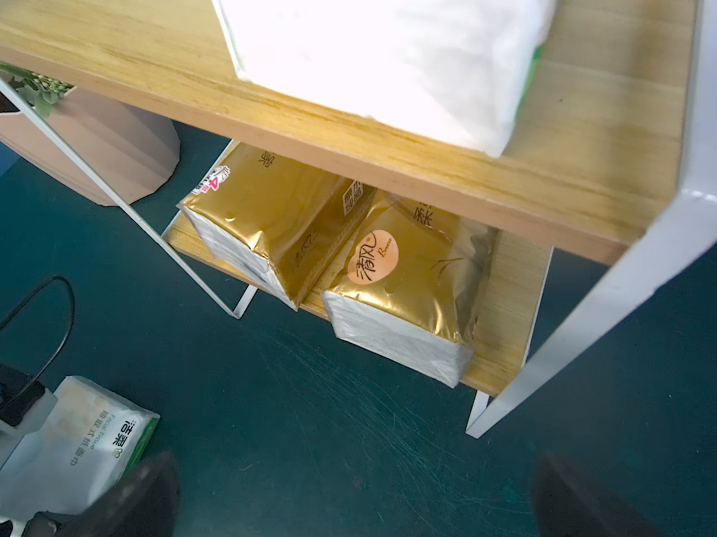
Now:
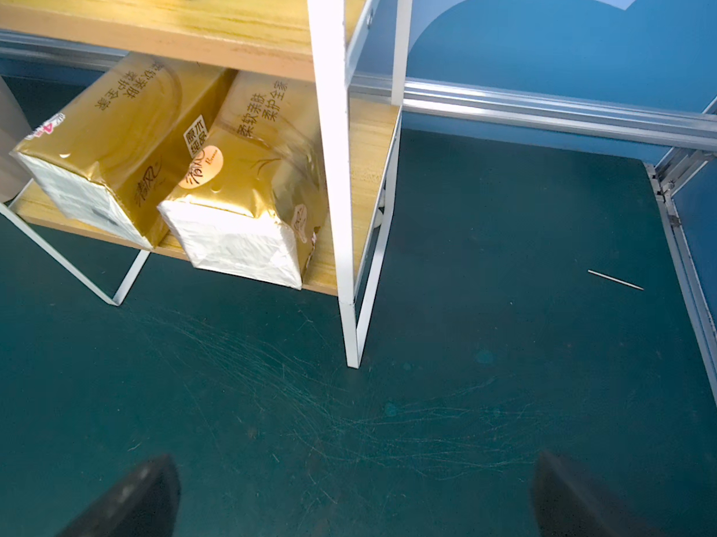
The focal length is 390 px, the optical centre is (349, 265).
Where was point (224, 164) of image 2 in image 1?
[399, 259]
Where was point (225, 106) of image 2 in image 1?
hidden
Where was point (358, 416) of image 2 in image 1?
[472, 492]
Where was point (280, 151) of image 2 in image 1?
[461, 247]
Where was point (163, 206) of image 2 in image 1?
[326, 293]
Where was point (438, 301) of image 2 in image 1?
[577, 376]
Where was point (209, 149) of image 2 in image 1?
[382, 234]
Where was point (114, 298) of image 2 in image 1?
[234, 310]
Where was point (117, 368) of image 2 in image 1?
[234, 383]
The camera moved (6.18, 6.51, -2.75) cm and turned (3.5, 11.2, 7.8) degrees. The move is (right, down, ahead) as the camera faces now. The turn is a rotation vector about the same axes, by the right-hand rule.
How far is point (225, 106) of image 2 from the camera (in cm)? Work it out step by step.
In image 1: hidden, so can't triangulate
Depth ≈ 26.9 cm
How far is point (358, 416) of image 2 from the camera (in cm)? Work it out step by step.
In image 1: (472, 492)
Lens distortion: small, but non-square pixels can throw off triangulation
Depth ≈ 40.0 cm
